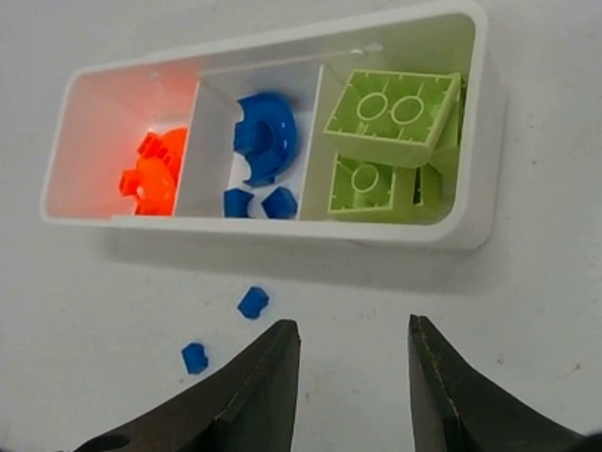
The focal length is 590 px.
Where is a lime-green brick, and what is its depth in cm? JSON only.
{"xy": [388, 118], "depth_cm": 22.6}
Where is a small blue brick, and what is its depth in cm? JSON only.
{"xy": [254, 302], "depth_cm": 32.4}
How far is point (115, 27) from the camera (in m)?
0.45
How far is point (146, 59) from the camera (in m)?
0.32
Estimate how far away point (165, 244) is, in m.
0.38
